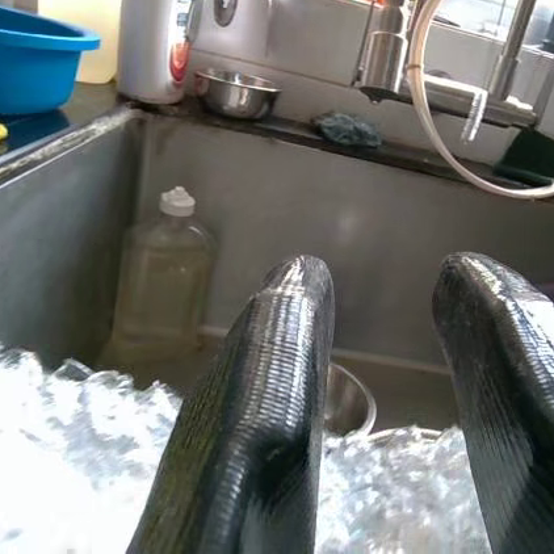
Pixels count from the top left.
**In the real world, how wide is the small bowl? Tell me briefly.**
Looks like 0.071 m.

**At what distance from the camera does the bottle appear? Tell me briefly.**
Maybe 0.477 m.

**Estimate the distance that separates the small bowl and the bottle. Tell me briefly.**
About 0.190 m, straight-line.

